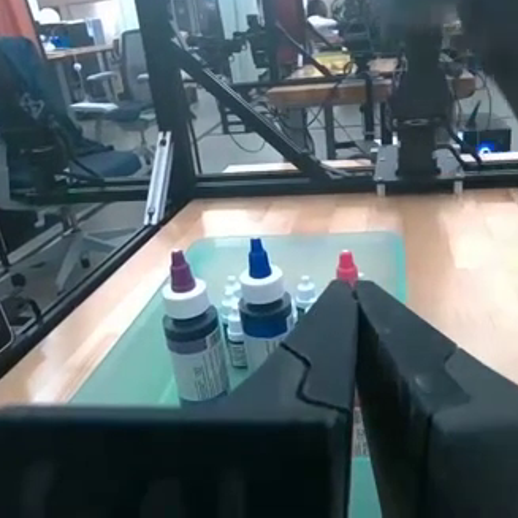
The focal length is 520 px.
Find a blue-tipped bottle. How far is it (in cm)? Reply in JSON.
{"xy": [259, 303], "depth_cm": 31.6}
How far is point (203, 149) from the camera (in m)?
0.911
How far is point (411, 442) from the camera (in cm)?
6.9
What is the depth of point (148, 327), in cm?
36.9
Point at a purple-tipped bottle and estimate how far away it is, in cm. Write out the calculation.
Location: (186, 323)
Opposite edges: (163, 330), (219, 321)
Size in the image = √((219 - 163)² + (330 - 321)²) = 57 px
Real size ≈ 3.5 cm
Distance from the camera = focal length × real size / size in the image = 520 × 3.5 / 57 = 31.9 cm
